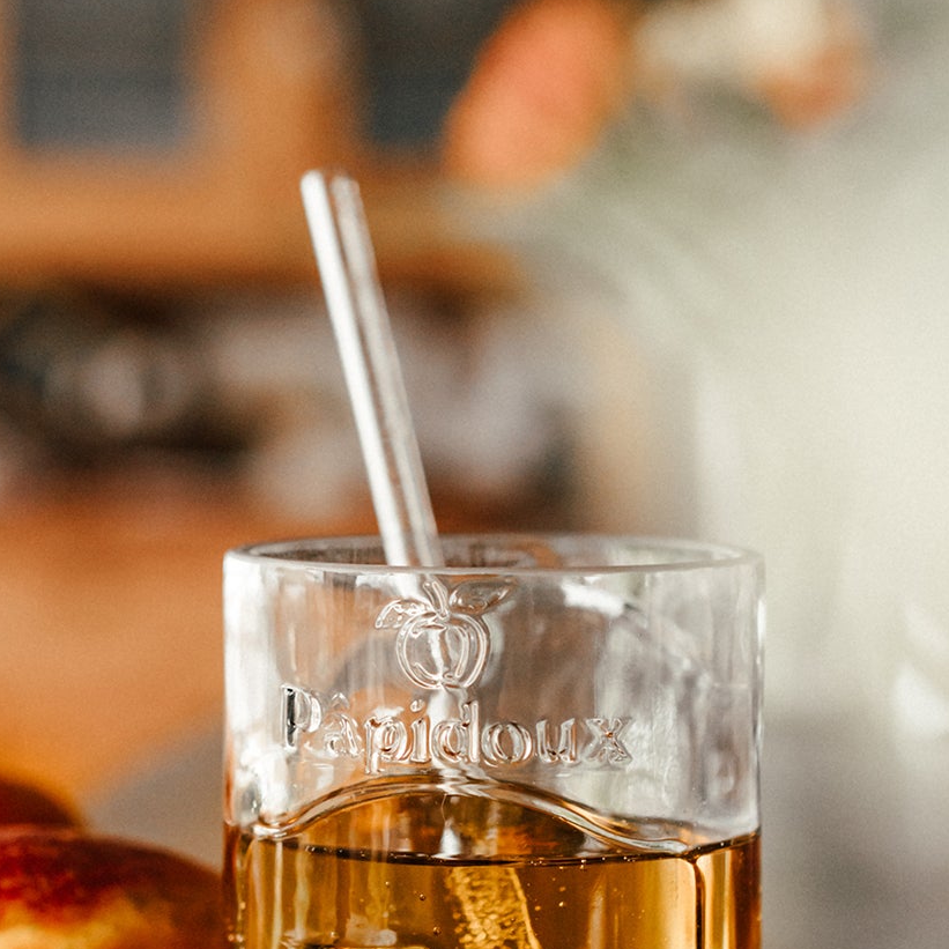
The glass straw sits 42.6 cm from the camera.
The photo places the glass rim at a depth of 46.9 cm.
The estimated length of the glass rim is 7.7 cm.
